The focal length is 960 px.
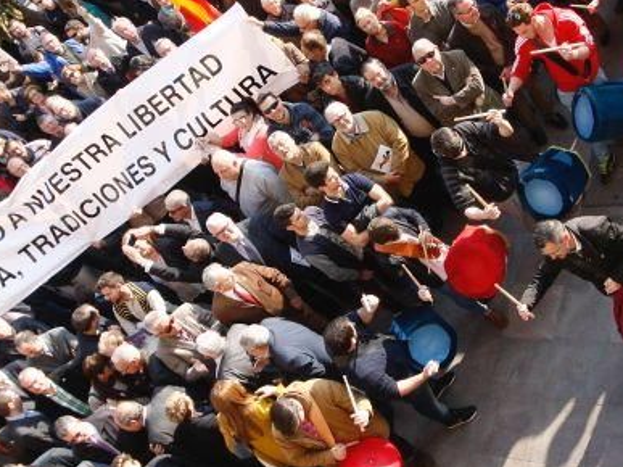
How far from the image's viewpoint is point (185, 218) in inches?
375

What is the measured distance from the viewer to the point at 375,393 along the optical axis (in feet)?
25.2

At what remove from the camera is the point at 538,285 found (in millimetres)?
7402

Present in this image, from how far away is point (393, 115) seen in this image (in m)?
9.01

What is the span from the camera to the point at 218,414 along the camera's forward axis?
311 inches

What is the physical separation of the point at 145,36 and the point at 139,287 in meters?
4.25

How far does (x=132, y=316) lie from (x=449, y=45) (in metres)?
3.98

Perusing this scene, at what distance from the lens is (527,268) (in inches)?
358

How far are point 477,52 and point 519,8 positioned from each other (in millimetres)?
895

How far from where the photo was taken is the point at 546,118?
939cm

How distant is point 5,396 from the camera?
8793 mm

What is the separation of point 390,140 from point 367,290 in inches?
54.9

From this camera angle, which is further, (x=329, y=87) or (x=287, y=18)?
(x=287, y=18)

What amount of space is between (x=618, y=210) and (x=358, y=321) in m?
2.64

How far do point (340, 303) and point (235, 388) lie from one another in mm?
1712

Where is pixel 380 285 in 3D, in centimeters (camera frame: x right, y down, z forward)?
(63, 46, 863)

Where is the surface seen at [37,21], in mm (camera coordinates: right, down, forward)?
(-3916, -3079, 14280)

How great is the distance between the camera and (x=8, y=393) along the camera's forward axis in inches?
347

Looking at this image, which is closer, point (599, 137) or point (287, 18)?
point (599, 137)

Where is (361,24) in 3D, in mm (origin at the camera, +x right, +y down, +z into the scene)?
(472, -1953, 8890)
